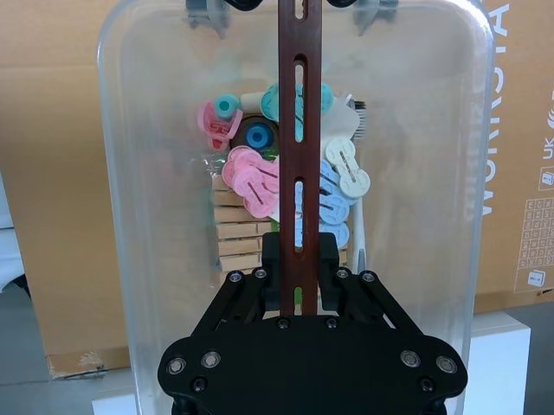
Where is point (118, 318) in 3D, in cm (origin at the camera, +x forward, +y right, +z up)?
(36.3, -16.9, -11.9)

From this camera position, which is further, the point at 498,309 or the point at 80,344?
the point at 498,309

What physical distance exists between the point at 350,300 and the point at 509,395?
1.413 ft

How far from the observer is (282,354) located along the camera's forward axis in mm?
110

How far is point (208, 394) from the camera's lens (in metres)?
0.097

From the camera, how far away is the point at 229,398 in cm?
9.7

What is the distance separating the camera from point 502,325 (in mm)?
416

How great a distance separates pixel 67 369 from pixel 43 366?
2.158ft

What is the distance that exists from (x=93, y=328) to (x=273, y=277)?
295mm

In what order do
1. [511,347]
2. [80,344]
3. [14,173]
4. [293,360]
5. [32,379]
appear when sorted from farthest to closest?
[32,379] > [511,347] > [80,344] > [14,173] > [293,360]

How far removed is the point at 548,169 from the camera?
39.9cm

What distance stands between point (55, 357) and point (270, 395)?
0.367 metres

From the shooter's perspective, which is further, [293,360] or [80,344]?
[80,344]

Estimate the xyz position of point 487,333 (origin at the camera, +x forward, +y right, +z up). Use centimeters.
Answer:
(40.6, 25.7, -15.1)

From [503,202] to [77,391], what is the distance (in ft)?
3.438

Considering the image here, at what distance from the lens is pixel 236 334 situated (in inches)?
4.64

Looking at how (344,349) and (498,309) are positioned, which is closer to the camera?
(344,349)

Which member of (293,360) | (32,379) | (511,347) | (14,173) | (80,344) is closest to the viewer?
(293,360)

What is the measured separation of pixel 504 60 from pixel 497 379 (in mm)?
378

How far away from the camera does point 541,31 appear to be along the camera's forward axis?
363mm

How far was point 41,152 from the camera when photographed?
0.317 meters

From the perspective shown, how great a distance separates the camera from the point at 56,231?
0.334 meters

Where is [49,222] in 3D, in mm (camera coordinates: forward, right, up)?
(331, -222, -14)
